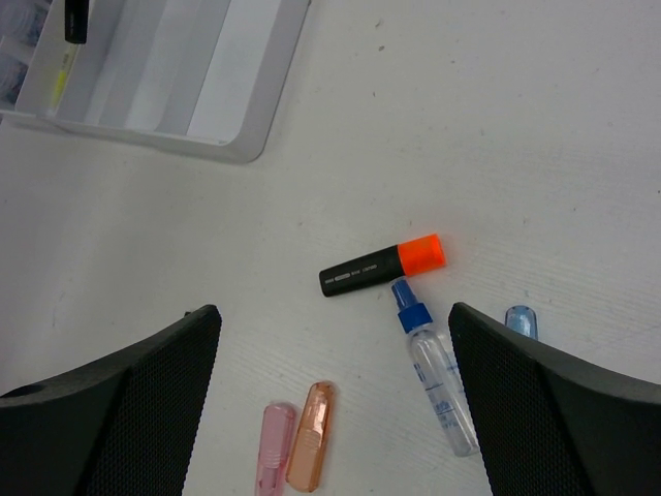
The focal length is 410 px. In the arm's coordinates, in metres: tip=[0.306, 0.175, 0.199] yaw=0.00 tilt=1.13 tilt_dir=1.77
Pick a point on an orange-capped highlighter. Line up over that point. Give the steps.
Orange-capped highlighter: pixel (382, 269)
Spot straight below the gripper: (424, 323)
Error right in the image: about -0.033 m
Error up in the image: about 0.044 m
Image right, in the arm's axes = (cos(yaw), sin(yaw)) = (cos(0.00), sin(0.00)) = (1.000, 0.000)
Image up, in the arm's axes = (-sin(yaw), cos(yaw)) = (0.000, 1.000)
Move = error right * image right + error up * image up = -0.033 * (1.000, 0.000) + 0.044 * (0.000, 1.000) = (-0.033, 0.044) m
New position = tip + move = (0.306, 0.175) + (-0.033, 0.044) = (0.273, 0.219) m
Length of the move = sqrt((-0.033)^2 + 0.044^2) = 0.055 m
Lined up already (within 0.02 m)? 0.055 >= 0.02, so no
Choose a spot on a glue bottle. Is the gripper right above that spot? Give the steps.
Glue bottle: pixel (439, 383)
Spot straight below the gripper: (424, 323)
Error right in the image: about 0.010 m
Error up in the image: about -0.042 m
Image right, in the arm's axes = (cos(yaw), sin(yaw)) = (cos(0.00), sin(0.00)) = (1.000, 0.000)
Image up, in the arm's axes = (-sin(yaw), cos(yaw)) = (0.000, 1.000)
Move = error right * image right + error up * image up = 0.010 * (1.000, 0.000) + (-0.042) * (0.000, 1.000) = (0.010, -0.042) m
New position = tip + move = (0.306, 0.175) + (0.010, -0.042) = (0.316, 0.133) m
Length of the move = sqrt(0.010^2 + (-0.042)^2) = 0.043 m
Lined up (within 0.02 m)? 0.043 >= 0.02, so no
